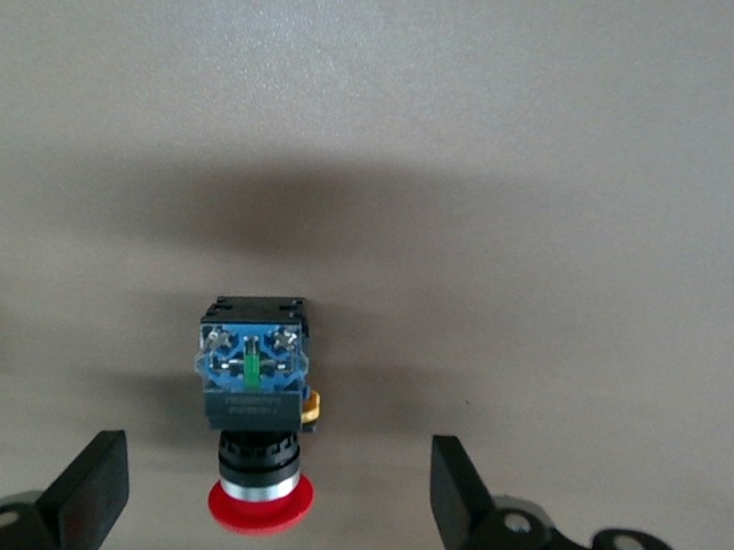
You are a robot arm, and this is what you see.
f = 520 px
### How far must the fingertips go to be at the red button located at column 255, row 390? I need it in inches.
Approximately 0.8 inches.

